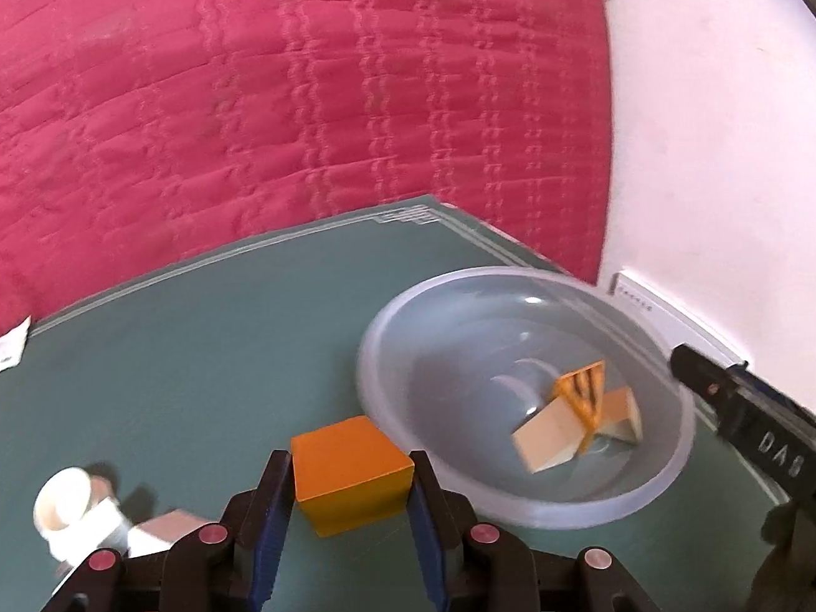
Compared to the orange block located at (x=351, y=475), is the wooden block located at (x=549, y=439) more to the left or to the right in this photo?
a. left
b. right
Answer: b
If a person carried the orange block located at (x=351, y=475) to the wooden block located at (x=549, y=439), would they be moving it farther from the camera or closer to the camera?
a. farther
b. closer
Answer: a
Is the orange block located at (x=351, y=475) too wide to fit in a gripper that opens to 60 mm?
a. Yes
b. No
Answer: b
